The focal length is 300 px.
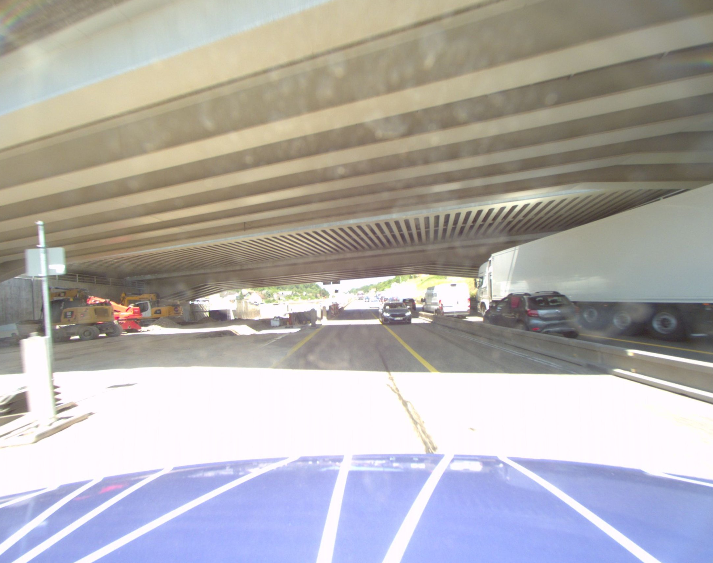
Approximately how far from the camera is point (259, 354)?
9686 millimetres

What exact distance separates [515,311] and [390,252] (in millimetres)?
23951

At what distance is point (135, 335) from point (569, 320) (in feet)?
92.0

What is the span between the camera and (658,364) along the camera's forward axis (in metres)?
6.52

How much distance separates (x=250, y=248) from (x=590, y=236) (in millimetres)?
23911

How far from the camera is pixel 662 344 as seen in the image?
341 inches

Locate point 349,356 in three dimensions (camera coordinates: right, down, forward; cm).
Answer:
(-24, 226, 874)

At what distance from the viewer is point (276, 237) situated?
23625 mm

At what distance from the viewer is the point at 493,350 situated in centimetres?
903

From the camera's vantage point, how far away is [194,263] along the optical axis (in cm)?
3287

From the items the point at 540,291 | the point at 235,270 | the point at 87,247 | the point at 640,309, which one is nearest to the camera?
the point at 640,309

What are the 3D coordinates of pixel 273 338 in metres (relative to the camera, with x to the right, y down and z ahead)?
(-4.07, 2.76, 14.13)

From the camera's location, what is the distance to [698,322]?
7788 mm

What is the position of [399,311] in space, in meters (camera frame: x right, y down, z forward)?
(2.72, 1.97, 19.13)

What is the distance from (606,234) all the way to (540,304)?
384cm

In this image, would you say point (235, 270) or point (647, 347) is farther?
point (235, 270)

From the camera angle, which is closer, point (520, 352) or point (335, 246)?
point (520, 352)

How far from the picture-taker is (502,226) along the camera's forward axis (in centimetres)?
2472

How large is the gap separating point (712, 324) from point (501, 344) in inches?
180

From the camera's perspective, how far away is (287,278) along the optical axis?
1658 inches

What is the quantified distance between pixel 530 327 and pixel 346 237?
57.5 feet

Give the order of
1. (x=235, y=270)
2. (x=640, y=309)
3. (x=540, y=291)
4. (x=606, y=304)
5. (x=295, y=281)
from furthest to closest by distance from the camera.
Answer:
1. (x=295, y=281)
2. (x=235, y=270)
3. (x=540, y=291)
4. (x=606, y=304)
5. (x=640, y=309)
